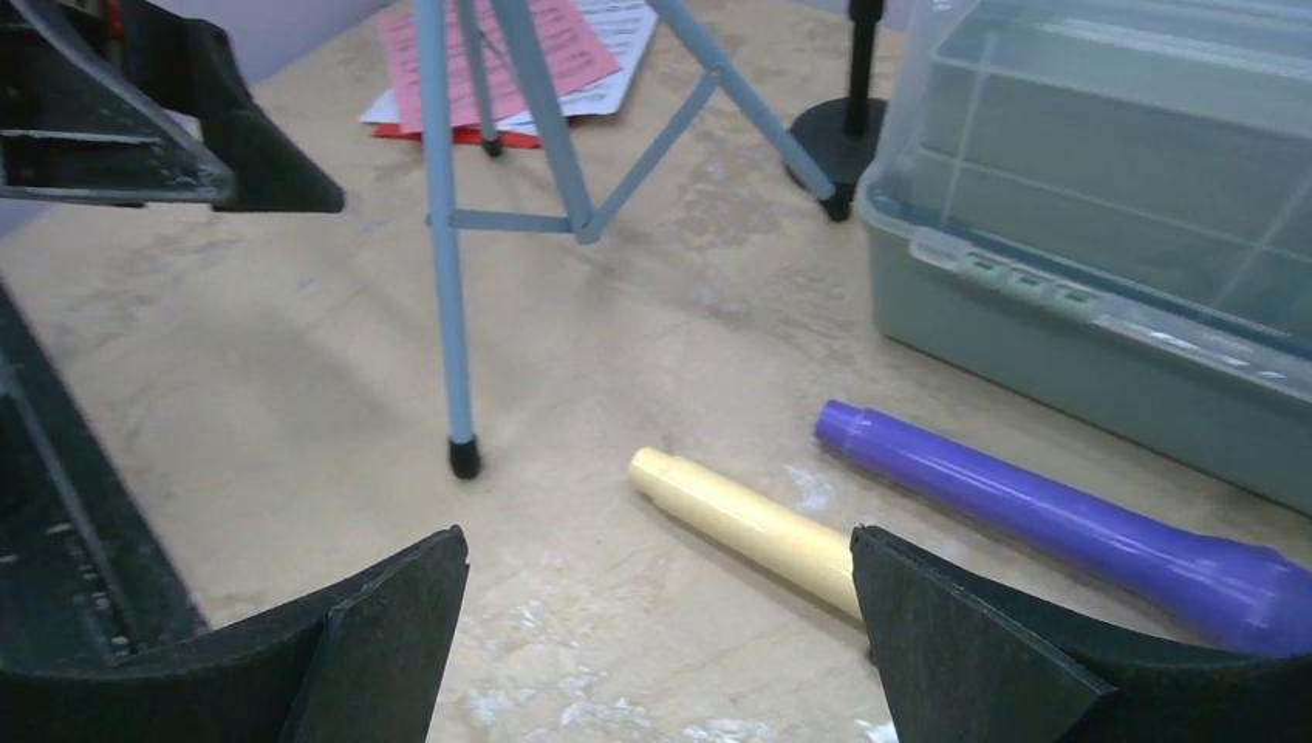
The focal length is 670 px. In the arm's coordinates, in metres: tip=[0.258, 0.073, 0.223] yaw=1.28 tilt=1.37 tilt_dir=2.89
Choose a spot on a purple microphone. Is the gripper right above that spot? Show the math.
Purple microphone: pixel (1218, 581)
Spot straight below the gripper: (728, 718)
Offset right in the image ≈ 0.211 m
Offset up in the image ≈ 0.037 m
Image right, in the arm's axes = (cos(yaw), sin(yaw)) = (cos(1.28), sin(1.28)) = (0.287, 0.958)
Image up, in the arm's axes = (-sin(yaw), cos(yaw)) = (-0.958, 0.287)
Move = offset right * image right + offset up * image up = 0.211 * (0.287, 0.958) + 0.037 * (-0.958, 0.287) = (0.025, 0.213) m
Target = tip + move = (0.258, 0.073) + (0.025, 0.213) = (0.283, 0.286) m
Length of the move = sqrt(0.025^2 + 0.213^2) = 0.214 m
Lined up (within 0.02 m)? 0.214 >= 0.02, so no
